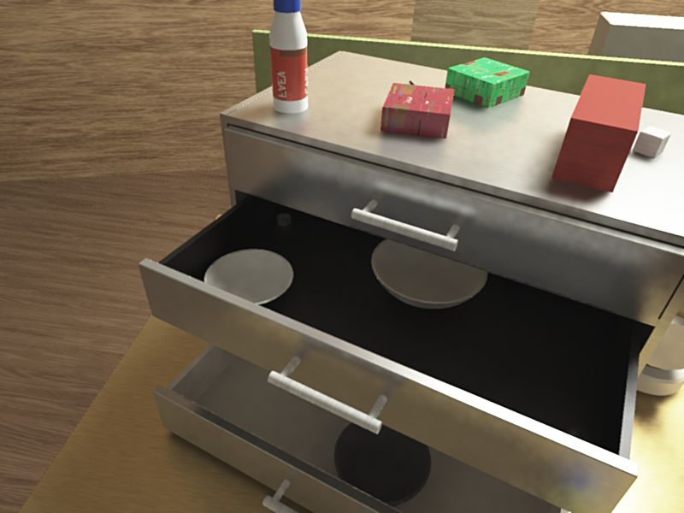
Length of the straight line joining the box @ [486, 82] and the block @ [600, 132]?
20.5 cm.
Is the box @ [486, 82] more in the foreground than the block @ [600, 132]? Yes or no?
No.
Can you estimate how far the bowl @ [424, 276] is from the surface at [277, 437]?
28.9 cm.
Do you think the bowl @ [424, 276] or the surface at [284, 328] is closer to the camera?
The surface at [284, 328].
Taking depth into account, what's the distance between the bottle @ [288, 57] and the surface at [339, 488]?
47.7 cm.
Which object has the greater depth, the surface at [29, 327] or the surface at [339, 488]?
The surface at [29, 327].
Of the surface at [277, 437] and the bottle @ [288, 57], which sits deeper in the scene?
The surface at [277, 437].
